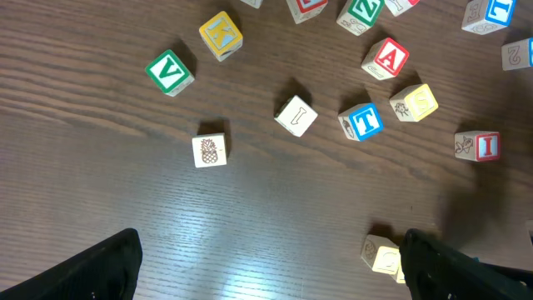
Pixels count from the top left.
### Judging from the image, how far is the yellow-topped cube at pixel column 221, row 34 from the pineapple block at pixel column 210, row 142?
0.101 m

